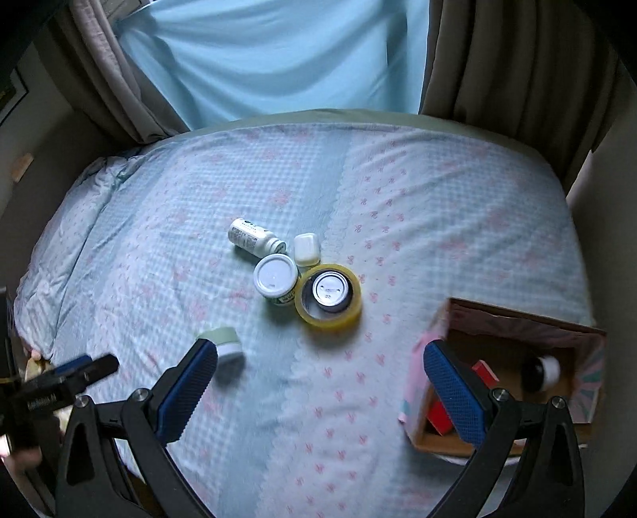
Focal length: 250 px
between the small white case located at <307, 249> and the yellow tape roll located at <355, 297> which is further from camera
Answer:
The small white case
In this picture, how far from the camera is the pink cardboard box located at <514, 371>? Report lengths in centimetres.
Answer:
26.0 cm
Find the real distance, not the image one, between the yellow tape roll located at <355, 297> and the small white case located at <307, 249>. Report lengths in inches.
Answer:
4.8 in
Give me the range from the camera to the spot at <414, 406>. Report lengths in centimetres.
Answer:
24.6 cm
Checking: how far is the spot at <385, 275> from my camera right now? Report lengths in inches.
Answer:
14.7 in
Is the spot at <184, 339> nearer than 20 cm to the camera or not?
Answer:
No
